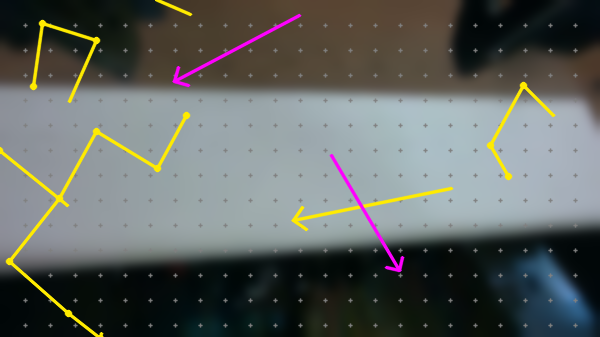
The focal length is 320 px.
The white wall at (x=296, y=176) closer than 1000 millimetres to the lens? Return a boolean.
true
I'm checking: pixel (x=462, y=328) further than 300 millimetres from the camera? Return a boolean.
true
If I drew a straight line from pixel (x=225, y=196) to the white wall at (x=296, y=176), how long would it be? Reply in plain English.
Around 155 millimetres.
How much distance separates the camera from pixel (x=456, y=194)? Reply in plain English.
I'd estimate 749 millimetres.
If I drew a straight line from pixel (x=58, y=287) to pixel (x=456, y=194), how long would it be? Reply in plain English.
It comes to 863 millimetres.
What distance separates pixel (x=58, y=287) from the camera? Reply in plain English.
I'd say 601 millimetres.
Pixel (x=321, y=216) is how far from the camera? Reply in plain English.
About 668 millimetres.
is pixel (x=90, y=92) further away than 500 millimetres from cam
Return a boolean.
true
